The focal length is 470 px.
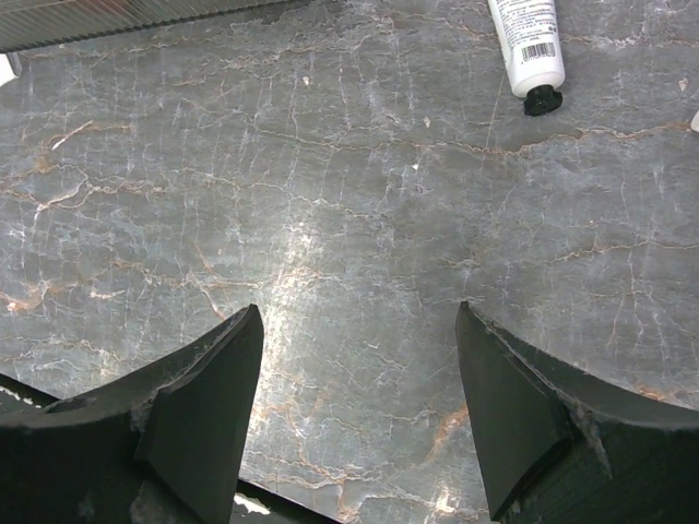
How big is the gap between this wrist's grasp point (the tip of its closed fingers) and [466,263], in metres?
0.11

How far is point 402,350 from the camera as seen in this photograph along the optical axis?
246mm

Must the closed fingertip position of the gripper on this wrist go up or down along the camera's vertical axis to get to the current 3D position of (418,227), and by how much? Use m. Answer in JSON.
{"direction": "up", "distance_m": 0.035}

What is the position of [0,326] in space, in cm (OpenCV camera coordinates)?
(-22.3, 4.2, 30.7)

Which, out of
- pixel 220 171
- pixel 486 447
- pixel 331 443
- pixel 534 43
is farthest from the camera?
pixel 220 171

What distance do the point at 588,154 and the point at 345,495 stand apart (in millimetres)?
215

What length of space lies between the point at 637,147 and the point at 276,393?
0.22 m

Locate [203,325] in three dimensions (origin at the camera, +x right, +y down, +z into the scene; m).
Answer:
(-0.083, 0.037, 0.273)

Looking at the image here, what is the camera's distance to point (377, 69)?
0.26 meters

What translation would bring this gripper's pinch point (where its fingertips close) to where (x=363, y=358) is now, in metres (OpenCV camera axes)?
(0.004, 0.034, 0.101)

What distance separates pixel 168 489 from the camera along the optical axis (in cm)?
7.9

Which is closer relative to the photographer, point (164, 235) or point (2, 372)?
point (164, 235)

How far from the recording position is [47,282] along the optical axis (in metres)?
0.30

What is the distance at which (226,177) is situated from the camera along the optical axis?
0.898 feet

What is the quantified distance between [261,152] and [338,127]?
1.82 inches

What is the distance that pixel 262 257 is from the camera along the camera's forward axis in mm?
267

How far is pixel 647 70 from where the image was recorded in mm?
224

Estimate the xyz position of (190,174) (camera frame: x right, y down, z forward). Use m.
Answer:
(-0.093, -0.052, 0.279)

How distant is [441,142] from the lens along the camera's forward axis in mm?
246

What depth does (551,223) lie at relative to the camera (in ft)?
0.76

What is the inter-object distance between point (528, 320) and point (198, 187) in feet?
0.65

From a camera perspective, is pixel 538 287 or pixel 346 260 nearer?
pixel 538 287

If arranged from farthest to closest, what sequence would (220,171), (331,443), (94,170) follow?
(94,170) > (220,171) > (331,443)

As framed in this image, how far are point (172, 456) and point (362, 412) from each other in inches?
7.08

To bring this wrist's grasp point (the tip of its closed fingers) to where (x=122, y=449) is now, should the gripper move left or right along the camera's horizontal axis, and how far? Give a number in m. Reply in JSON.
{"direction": "left", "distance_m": 0.034}

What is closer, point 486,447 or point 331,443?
point 486,447

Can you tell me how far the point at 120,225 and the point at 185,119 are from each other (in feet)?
0.25
